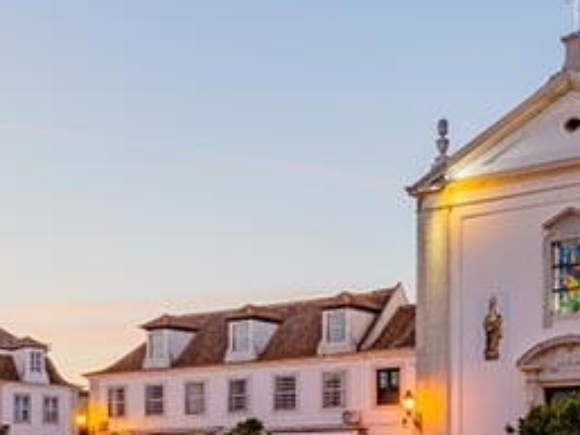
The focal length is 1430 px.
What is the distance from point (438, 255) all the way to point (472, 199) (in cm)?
204

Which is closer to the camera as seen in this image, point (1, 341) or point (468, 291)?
point (468, 291)

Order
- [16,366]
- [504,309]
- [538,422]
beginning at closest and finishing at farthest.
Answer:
[538,422], [504,309], [16,366]

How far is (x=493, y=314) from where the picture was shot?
1699 inches

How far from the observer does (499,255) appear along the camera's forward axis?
142 feet

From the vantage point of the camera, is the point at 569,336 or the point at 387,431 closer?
the point at 569,336

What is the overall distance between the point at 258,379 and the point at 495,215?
1399cm

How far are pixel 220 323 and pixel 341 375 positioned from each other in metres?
8.27

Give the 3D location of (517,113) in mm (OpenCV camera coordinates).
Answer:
(6719, -3099, 43227)

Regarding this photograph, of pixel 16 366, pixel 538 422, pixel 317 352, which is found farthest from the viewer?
pixel 16 366

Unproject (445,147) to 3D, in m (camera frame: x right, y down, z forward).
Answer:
(4.88, -2.22, 45.80)

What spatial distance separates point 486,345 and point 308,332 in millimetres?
11810

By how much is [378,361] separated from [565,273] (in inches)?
390

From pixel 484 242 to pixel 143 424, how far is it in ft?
64.2

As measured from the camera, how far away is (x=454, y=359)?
4407 cm

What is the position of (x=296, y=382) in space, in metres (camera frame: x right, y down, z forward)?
(0.21, 6.01, 52.59)

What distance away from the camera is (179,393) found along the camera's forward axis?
185ft

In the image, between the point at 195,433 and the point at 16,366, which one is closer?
the point at 195,433

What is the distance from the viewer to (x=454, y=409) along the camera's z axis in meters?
43.7

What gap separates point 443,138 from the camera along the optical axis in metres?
45.8

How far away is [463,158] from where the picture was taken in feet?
147

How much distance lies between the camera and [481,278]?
43.7 m

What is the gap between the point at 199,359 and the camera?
5644cm
